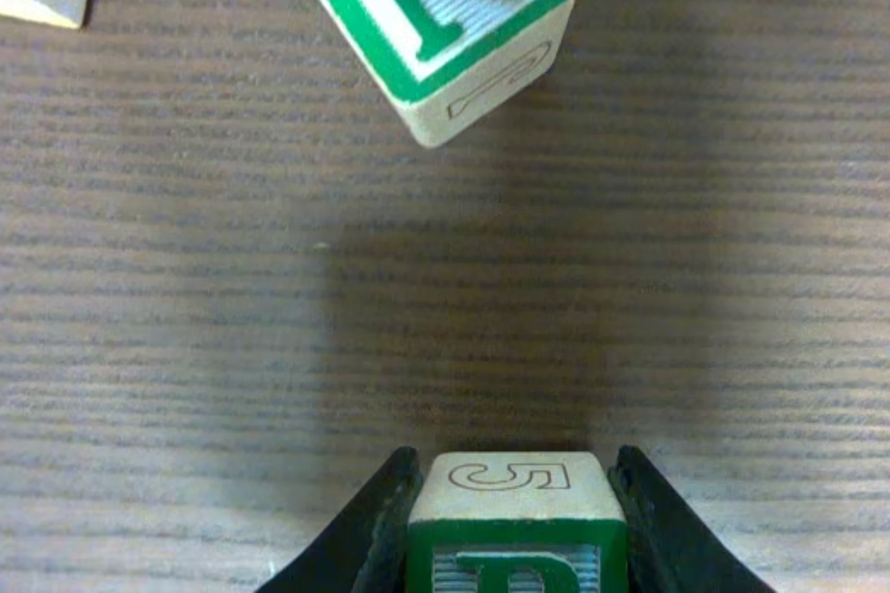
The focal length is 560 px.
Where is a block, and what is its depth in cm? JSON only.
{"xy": [515, 522], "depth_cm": 7.2}
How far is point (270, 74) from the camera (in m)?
0.101
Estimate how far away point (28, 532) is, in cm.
10.4
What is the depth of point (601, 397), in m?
0.106
